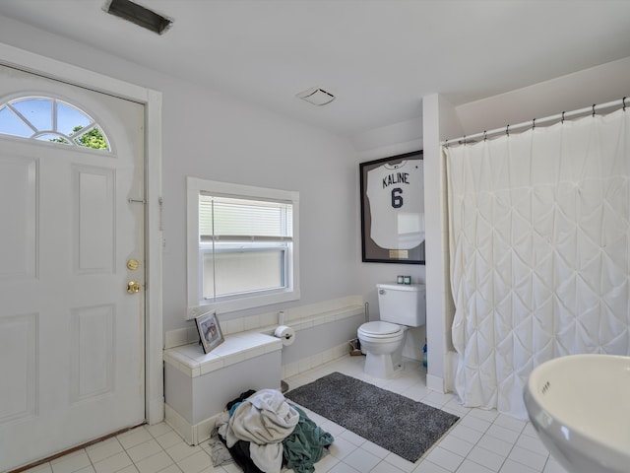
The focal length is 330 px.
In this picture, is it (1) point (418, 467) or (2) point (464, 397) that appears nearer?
(1) point (418, 467)

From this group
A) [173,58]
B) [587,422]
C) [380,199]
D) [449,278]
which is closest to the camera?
[587,422]

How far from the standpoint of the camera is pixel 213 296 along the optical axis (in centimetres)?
251

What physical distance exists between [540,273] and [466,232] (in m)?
0.54

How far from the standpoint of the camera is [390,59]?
211cm

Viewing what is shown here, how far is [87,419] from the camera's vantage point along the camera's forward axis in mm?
1920

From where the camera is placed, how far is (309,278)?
127 inches

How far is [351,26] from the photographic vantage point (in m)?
1.77

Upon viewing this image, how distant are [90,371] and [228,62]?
2063 mm

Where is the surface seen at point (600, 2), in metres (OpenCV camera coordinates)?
(1.41, -1.15, 1.62)

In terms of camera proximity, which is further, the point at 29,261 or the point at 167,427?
the point at 167,427

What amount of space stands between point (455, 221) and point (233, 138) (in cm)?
184

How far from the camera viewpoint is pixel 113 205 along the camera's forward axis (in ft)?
6.68

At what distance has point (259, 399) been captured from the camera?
6.33ft

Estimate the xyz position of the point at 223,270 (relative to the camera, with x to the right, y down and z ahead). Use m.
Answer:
(-0.72, 0.27, 2.60)

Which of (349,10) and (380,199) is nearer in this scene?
(349,10)

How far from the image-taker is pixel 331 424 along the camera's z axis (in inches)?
84.9

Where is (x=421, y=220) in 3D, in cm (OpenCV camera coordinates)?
(102, -15, 315)

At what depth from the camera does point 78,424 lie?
74.3 inches

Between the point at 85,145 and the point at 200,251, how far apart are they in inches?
38.0

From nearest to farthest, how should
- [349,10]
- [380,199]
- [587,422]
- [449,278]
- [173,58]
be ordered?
1. [587,422]
2. [349,10]
3. [173,58]
4. [449,278]
5. [380,199]

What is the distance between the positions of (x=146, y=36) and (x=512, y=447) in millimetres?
3095

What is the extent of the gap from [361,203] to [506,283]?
5.63ft
